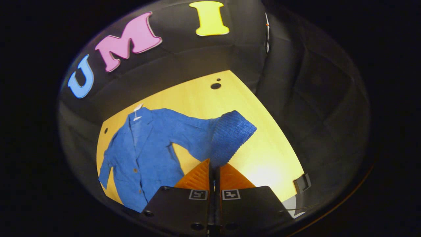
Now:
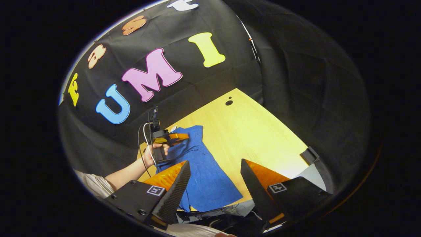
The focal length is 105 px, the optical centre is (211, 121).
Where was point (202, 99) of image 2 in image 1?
[180, 76]
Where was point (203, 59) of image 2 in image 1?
[198, 26]
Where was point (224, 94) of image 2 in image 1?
[212, 74]
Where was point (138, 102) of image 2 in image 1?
[103, 72]
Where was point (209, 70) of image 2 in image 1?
[200, 41]
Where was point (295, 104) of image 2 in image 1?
[293, 107]
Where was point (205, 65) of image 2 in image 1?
[198, 32]
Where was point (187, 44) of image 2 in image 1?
[186, 9]
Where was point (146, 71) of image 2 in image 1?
[119, 37]
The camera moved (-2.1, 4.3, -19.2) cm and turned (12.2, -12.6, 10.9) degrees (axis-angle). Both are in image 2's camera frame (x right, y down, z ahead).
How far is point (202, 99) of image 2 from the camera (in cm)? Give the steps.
Match in image 1: (180, 76)
Lens distortion: too large to triangulate
Depth by eye ≈ 81.5 cm
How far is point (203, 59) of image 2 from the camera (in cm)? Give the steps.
Match in image 1: (198, 26)
Lens distortion: too large to triangulate
Depth by eye ≈ 59.4 cm
